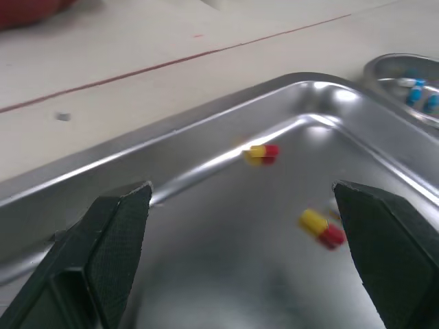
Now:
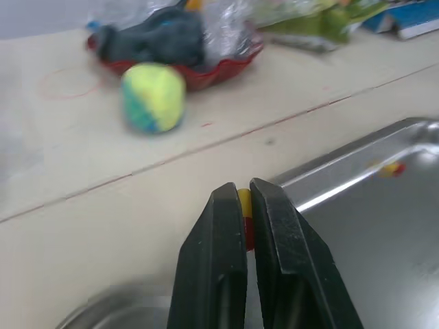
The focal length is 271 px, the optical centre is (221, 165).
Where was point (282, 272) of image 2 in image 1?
on the gripper
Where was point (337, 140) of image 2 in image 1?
[183, 110]
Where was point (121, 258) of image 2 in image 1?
out of view
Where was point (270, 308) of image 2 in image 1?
on the gripper
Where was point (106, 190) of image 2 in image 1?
out of view
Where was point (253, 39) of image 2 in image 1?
out of view
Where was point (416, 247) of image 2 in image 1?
[259, 304]
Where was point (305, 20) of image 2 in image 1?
out of view
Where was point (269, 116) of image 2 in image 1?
[90, 74]
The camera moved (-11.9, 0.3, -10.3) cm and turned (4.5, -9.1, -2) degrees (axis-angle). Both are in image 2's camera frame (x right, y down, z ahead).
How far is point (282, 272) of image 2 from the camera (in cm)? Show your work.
Same point in image 1: it moves with the camera, so can't triangulate
Estimated depth ≈ 5.8 cm
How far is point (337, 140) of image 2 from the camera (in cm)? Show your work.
Same point in image 1: (183, 110)
Lens distortion: small
Corrected for the turn = (183, 110) rotated by (-4.5, 9.1, 2) degrees = (228, 132)
Parallax in x = 228 - 337 = -109 px
Pixels from centre = 228 - 221 = 7 px
Depth = (focal length * move right - pixels from centre * move ahead) / parallax = (271 * (-11.9) - 7 * (-10.3)) / (-109) = (-3224.9 - (-72.1)) / (-109) = -3152.8 / (-109) = 28.9 cm
